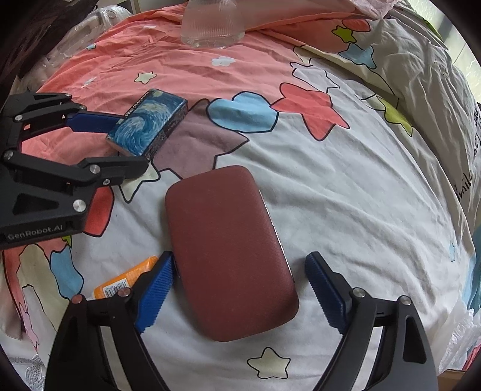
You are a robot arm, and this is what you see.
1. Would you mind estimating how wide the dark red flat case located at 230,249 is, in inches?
Best guess: 2.5 inches.
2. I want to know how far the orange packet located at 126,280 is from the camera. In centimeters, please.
Looks like 9.7 centimeters.
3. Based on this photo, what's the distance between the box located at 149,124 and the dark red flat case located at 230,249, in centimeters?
Roughly 11.0 centimeters in a straight line.
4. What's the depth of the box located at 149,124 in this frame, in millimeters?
Depth: 120 millimeters.
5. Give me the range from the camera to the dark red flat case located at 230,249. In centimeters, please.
Depth: 10.2 centimeters.
